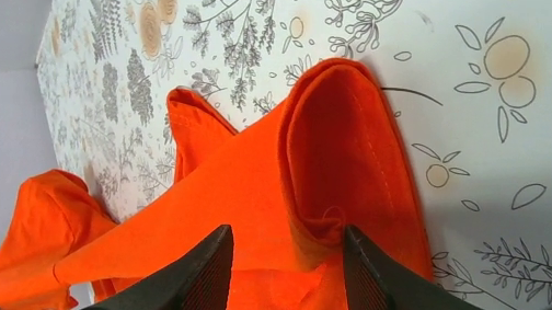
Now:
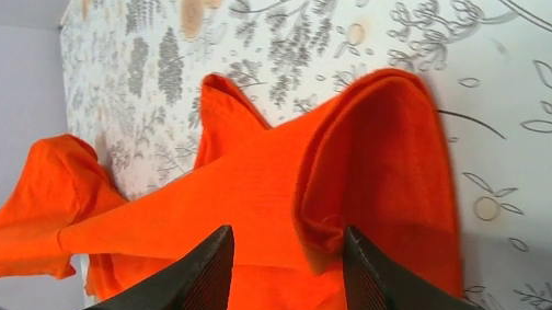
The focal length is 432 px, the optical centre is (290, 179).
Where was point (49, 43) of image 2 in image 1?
[28, 83]
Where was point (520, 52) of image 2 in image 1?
[442, 19]
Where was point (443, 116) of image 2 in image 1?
[386, 93]
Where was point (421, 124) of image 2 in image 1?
[365, 103]
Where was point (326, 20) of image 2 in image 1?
[269, 18]
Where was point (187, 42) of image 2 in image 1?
[151, 60]
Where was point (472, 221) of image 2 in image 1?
[427, 190]
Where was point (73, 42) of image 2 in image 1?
[50, 78]
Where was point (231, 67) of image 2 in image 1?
[193, 78]
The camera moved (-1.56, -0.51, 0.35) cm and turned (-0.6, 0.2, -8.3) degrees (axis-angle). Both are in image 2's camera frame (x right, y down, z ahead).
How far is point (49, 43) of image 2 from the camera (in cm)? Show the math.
Same point in image 1: (28, 83)
Lens distortion: small
Without the rotation = (28, 83) rotated by (0.6, -0.2, 8.3) degrees = (42, 41)
Shift in x = 42 − 49 = -7 px, too small to triangulate
Depth ≈ 83.7 cm
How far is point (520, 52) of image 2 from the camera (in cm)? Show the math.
Same point in image 1: (442, 19)
Lens distortion: small
Without the rotation = (442, 19) rotated by (0.6, -0.2, 8.3) degrees = (463, 38)
Shift in x = 463 − 520 = -57 px
Pixels from centre = 463 − 290 = 173 px
Depth = (focal length × move right − pixels from centre × move ahead) / shift = (432 × (-1.56) − 173 × 0.35) / (-57) = (-673.92 − 60.55) / (-57) = -734.47 / (-57) = 12.9 cm
